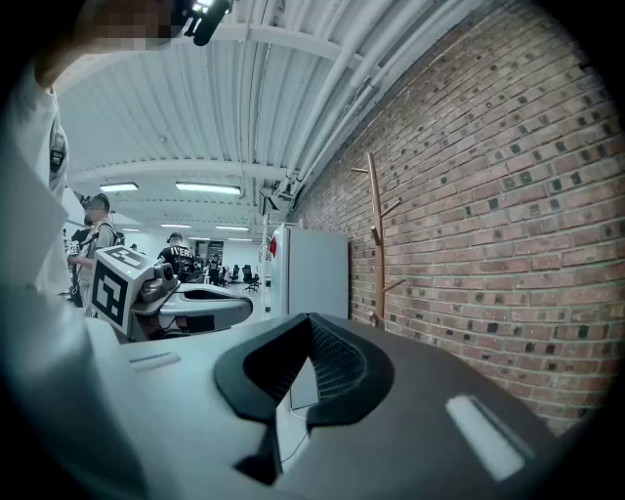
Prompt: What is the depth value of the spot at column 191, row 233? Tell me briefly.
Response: The camera is separated from the spot at column 191, row 233 by 152.0 inches.

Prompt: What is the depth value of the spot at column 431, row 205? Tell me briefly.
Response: The camera is separated from the spot at column 431, row 205 by 23.5 inches.

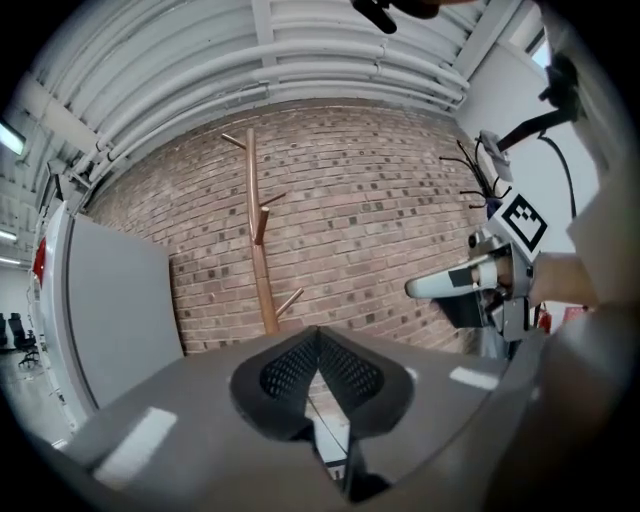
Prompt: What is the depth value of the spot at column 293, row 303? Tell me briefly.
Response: The camera is separated from the spot at column 293, row 303 by 25.2 inches.

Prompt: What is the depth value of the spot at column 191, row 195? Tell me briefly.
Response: The camera is separated from the spot at column 191, row 195 by 27.3 inches.

